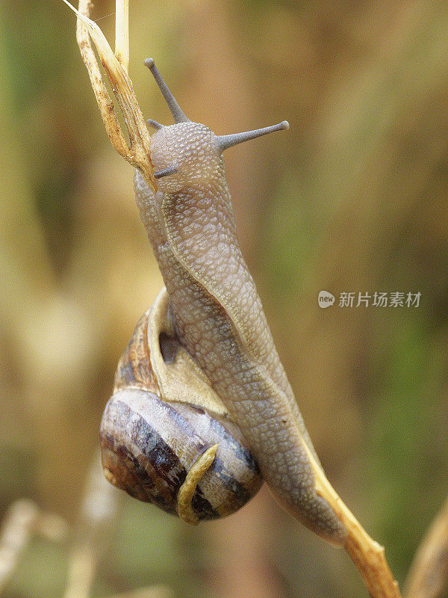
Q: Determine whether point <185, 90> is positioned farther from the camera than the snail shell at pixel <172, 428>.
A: yes
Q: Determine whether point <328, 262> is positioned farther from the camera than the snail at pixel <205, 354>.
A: yes
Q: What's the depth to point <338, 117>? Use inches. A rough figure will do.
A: I'd say 6 in.
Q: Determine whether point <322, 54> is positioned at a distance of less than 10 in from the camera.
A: yes
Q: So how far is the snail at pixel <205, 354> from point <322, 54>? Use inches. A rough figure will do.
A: roughly 3 in
